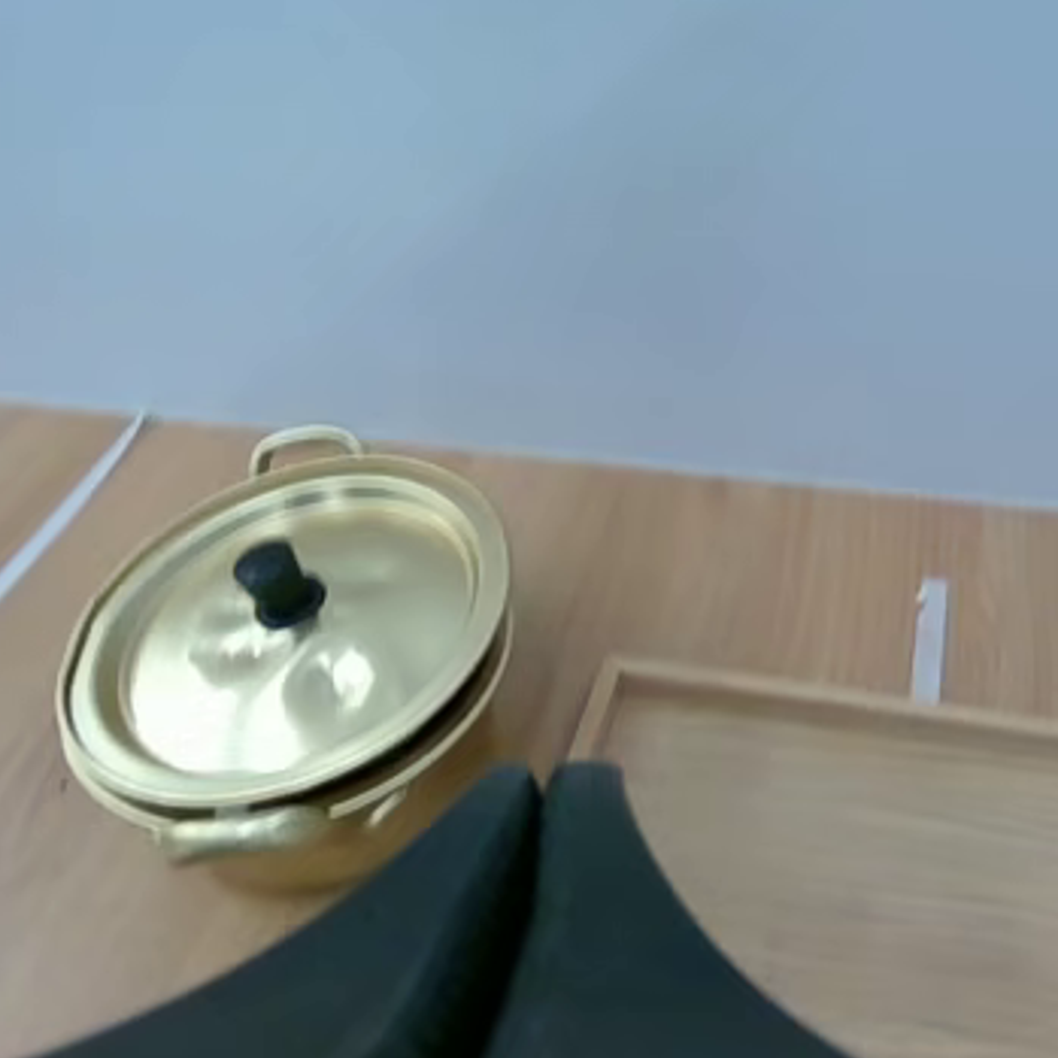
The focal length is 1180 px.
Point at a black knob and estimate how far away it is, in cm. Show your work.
Location: (286, 595)
Edge pixels: (257, 544), (302, 623)
Size in pixels = √((302 − 257)² + (623 − 544)²) = 91 px
Actual size ≈ 3.1 cm
Distance from the camera = focal length × actual size ÷ size in pixels = 1180 × 3.1 ÷ 91 = 40.2 cm
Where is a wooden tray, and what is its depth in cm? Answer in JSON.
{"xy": [1041, 920], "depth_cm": 37.7}
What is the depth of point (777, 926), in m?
0.380
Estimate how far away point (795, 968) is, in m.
0.369
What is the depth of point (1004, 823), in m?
0.403
